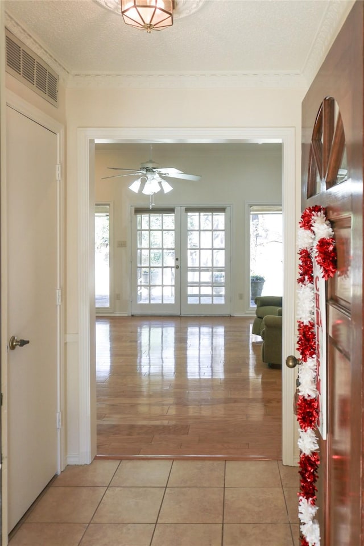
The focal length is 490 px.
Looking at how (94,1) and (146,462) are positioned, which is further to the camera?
(146,462)

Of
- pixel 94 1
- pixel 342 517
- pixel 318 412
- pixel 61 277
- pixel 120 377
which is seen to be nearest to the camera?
pixel 342 517

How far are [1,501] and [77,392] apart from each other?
1528 millimetres

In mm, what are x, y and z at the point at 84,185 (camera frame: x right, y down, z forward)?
(-668, -598, 3342)

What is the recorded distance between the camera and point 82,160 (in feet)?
11.0

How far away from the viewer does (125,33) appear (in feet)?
8.61

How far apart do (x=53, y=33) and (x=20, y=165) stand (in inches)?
29.4

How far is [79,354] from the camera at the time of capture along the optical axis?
11.1 feet

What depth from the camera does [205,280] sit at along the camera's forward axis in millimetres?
9875

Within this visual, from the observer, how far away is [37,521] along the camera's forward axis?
2656 millimetres

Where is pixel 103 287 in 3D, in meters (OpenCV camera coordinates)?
(-1.67, 0.31, 10.39)

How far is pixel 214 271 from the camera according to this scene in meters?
9.87

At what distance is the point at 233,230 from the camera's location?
977cm

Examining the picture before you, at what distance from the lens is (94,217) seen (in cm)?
355

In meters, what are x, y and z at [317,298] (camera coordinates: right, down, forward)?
(0.48, 0.09, 1.74)

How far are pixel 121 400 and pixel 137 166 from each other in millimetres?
5912

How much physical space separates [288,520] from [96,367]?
3.79 m

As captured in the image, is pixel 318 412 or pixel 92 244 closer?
pixel 318 412

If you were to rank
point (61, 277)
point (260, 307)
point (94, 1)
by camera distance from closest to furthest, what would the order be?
point (94, 1) → point (61, 277) → point (260, 307)

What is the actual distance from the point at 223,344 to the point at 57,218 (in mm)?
4451

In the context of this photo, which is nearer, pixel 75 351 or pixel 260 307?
pixel 75 351

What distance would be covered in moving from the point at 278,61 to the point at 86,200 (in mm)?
1537

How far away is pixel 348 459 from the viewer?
1.37 meters
